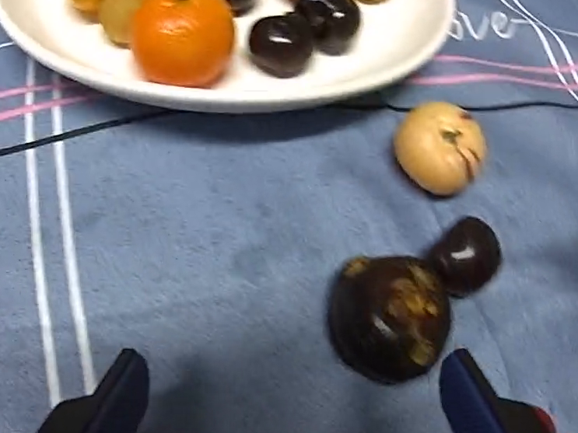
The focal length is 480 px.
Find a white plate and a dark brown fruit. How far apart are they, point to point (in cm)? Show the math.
White plate: pixel (402, 31), depth ~ 23.9 cm
Dark brown fruit: pixel (390, 316), depth ~ 15.4 cm
Gap in the image plane ~ 13.9 cm
Depth gap = 23.9 - 15.4 = 8.5 cm
Distance = sqrt(gap in the image plane**2 + depth gap**2) = sqrt(13.9**2 + 8.5**2) = 16.3 cm
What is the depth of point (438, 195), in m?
0.211
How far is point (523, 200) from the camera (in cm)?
21.8
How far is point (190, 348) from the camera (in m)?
0.162
